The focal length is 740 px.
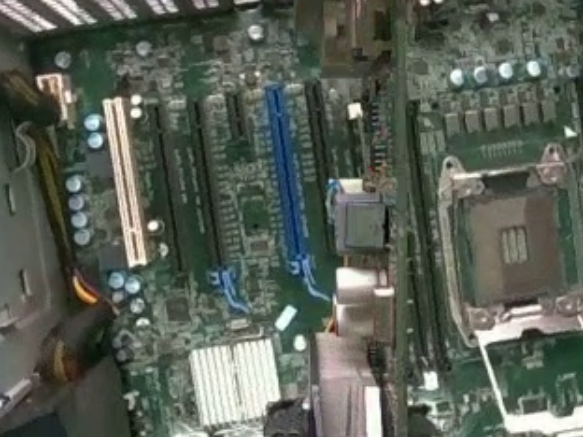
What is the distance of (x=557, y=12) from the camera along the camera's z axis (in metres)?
0.39

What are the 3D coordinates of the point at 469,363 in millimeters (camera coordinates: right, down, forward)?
(97, 78, 396)

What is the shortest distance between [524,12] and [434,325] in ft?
0.57

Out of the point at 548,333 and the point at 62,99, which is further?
the point at 548,333

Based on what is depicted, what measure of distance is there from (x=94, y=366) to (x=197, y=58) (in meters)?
0.16

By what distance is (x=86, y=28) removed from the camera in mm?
377

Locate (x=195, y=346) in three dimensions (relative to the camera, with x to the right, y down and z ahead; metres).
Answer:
(-0.051, 0.068, 0.392)

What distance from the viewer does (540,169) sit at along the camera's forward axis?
0.39m

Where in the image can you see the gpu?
(355, 226)

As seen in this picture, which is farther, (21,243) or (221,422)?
(221,422)

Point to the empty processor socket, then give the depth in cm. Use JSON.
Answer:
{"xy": [516, 245], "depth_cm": 39.3}

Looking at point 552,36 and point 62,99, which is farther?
point 552,36

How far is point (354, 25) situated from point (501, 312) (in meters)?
0.29

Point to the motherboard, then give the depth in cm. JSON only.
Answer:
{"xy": [251, 226], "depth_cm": 39.0}

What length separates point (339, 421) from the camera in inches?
4.88

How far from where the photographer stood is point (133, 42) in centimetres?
38.4

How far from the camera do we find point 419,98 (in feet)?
1.27

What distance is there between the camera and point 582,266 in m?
0.40

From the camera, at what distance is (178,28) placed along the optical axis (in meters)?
0.38

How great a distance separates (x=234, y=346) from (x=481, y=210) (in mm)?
150
